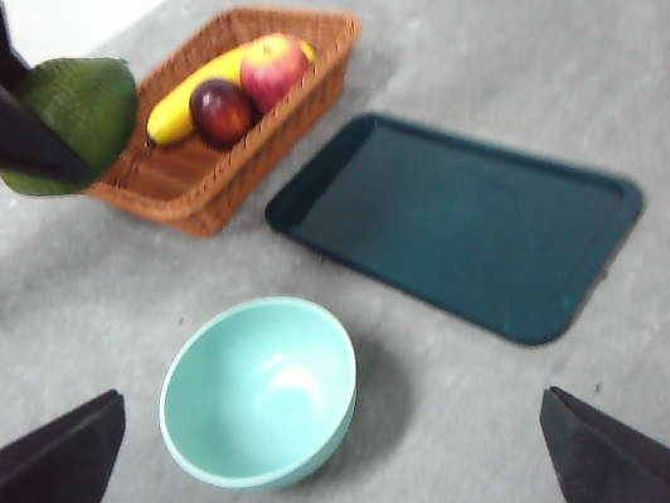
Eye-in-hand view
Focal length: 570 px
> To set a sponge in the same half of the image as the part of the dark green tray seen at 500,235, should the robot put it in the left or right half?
right
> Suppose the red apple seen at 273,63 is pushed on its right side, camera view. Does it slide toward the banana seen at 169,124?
yes
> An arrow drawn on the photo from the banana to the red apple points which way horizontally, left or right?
right
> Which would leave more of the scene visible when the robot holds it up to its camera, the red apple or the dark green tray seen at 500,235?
the red apple
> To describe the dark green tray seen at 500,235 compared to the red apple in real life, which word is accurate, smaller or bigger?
bigger
